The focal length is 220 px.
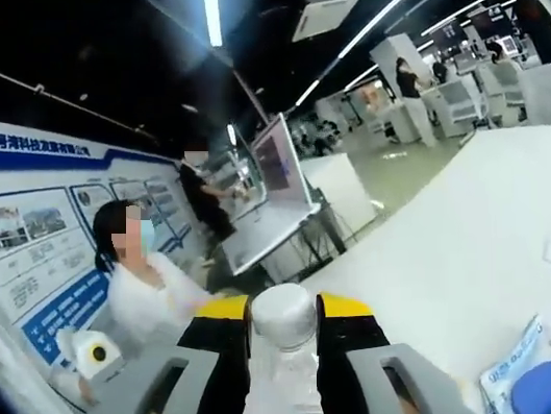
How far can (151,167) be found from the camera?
3.800 m

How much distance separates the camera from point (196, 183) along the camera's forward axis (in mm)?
2190

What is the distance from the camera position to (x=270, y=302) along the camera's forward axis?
10.2 centimetres

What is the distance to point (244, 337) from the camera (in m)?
0.072

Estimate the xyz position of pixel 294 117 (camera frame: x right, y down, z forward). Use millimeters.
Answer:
(407, -1955, 4524)

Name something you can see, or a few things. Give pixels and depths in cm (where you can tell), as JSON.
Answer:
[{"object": "blue packet", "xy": [532, 382]}, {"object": "white cap", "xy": [282, 315], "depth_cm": 9.6}]

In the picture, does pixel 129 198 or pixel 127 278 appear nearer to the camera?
pixel 127 278

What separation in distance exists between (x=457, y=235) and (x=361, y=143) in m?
4.542

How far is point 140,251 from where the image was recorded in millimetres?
674

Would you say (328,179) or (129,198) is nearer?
(328,179)

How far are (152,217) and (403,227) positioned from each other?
3298 mm

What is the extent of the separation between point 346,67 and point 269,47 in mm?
2082

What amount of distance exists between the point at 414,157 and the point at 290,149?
10.458 ft

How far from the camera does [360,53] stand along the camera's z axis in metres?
3.711

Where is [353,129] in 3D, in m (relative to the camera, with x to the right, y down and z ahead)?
(1.702, -1.669, 4.379)

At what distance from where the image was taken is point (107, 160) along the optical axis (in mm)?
2364

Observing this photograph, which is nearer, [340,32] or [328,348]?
[328,348]

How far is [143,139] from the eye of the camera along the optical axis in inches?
146.20
